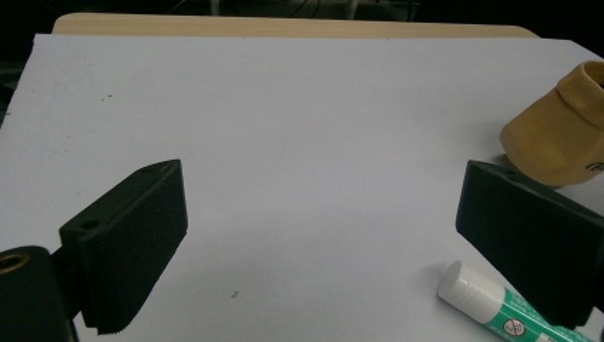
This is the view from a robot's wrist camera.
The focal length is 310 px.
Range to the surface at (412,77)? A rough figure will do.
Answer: approximately 14 in
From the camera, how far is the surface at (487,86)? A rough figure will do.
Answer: approximately 15 in
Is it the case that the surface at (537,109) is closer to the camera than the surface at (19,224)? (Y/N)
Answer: N
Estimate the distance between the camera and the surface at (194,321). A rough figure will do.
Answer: approximately 6 in
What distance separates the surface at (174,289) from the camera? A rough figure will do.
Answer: approximately 7 in
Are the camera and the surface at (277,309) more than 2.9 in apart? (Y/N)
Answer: Y
